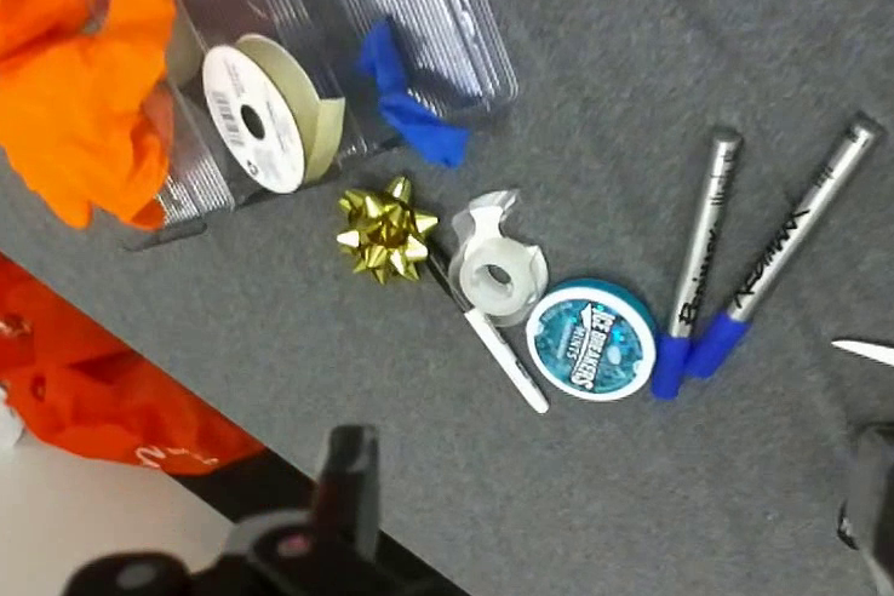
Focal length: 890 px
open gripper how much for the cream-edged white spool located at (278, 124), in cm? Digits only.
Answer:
8.9
